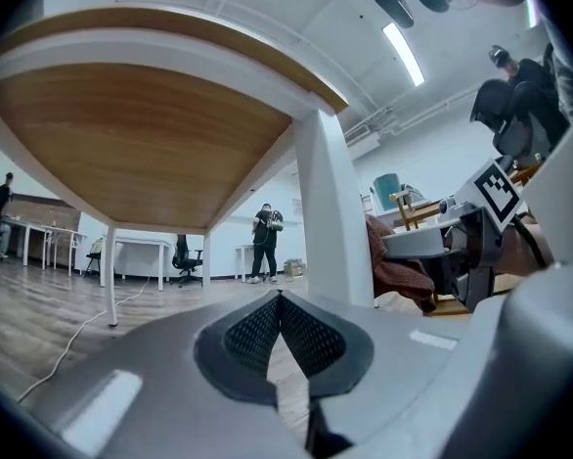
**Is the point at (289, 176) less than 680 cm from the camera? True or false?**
true

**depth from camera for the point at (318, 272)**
roughly 14.3 cm

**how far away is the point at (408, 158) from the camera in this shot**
roughly 252.4 cm

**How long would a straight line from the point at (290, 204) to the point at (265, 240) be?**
roughly 195.5 cm

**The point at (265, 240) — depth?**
roughly 269.2 cm

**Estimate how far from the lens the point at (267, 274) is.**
roughly 356.8 cm

